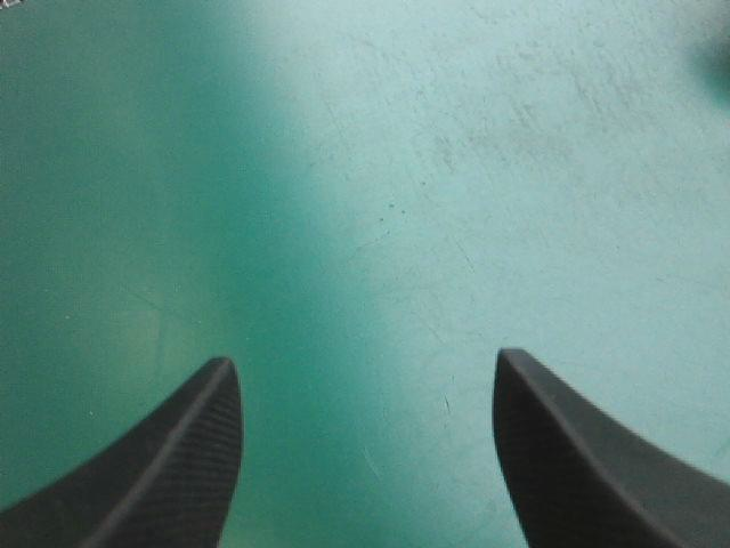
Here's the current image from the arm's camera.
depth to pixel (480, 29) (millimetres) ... 486
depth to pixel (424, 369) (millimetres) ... 344
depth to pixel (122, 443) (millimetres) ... 83
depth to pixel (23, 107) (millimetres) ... 543
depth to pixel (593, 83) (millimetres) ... 434
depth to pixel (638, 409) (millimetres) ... 311
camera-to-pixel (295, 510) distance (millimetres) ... 317
